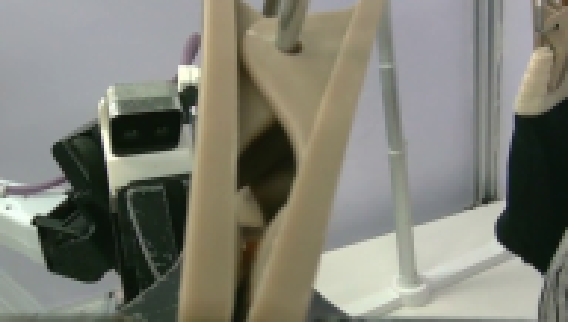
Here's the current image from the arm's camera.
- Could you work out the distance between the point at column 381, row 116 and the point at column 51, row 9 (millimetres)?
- 589 millimetres
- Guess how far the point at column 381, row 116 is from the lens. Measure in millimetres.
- 836 millimetres
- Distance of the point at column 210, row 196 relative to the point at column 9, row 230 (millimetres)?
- 396 millimetres
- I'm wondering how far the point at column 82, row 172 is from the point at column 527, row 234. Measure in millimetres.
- 321 millimetres
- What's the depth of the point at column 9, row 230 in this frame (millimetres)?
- 370 millimetres
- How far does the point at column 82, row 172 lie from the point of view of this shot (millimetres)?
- 321 millimetres
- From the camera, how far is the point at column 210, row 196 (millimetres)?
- 64 millimetres
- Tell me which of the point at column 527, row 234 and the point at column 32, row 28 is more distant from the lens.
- the point at column 32, row 28
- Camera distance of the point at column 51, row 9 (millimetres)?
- 638 millimetres
